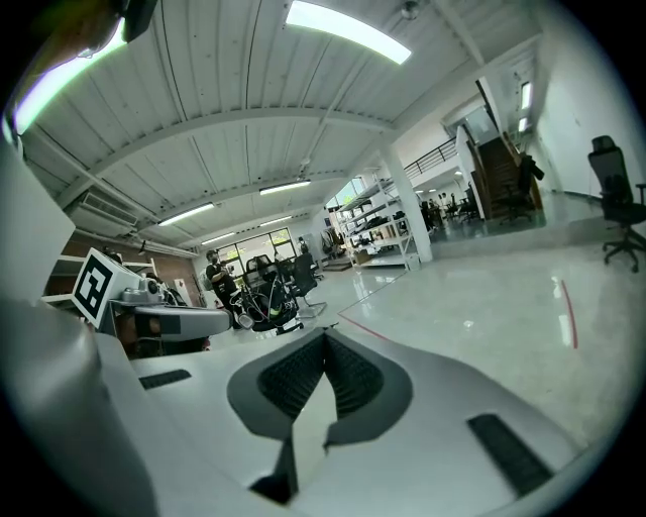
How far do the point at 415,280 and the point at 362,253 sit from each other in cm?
204.5

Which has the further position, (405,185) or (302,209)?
(302,209)

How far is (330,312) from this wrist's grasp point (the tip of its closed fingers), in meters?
2.265

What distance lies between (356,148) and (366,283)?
9.822 ft

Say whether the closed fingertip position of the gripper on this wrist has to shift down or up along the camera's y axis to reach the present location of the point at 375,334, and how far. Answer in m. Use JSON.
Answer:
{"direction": "down", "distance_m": 0.710}

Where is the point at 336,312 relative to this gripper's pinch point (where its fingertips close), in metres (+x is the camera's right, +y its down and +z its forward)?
(0.175, 0.777, 2.044)

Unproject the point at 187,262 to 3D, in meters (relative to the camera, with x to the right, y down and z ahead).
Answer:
(-4.785, 0.208, 4.210)

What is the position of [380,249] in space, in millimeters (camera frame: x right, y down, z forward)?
(1701, -191, 4559)

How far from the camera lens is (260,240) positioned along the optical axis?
4.675m

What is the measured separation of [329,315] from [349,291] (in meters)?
0.872

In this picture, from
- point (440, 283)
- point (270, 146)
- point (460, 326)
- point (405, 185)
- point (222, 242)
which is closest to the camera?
point (460, 326)

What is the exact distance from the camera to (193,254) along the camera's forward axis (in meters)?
4.093

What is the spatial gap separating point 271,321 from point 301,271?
102.9cm

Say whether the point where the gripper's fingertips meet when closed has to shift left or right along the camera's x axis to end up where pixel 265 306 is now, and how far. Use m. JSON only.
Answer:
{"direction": "left", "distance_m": 0.672}

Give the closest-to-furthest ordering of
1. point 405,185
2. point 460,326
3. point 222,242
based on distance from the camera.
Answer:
point 460,326
point 405,185
point 222,242

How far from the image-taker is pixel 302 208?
474.0 cm

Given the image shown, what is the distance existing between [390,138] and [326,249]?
3.569 meters

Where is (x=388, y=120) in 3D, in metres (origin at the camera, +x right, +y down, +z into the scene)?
(1.191, -2.566, 2.190)

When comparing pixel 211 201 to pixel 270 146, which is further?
pixel 211 201

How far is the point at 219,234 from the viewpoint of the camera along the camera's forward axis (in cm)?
430.9

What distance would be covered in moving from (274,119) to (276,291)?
203.5 cm

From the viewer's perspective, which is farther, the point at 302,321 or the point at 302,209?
the point at 302,209

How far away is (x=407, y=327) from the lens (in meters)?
1.242

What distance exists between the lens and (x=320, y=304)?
2.666 metres

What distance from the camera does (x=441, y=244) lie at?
249.5 cm

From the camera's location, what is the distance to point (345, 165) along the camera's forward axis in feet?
11.998

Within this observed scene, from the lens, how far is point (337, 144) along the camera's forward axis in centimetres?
269.8
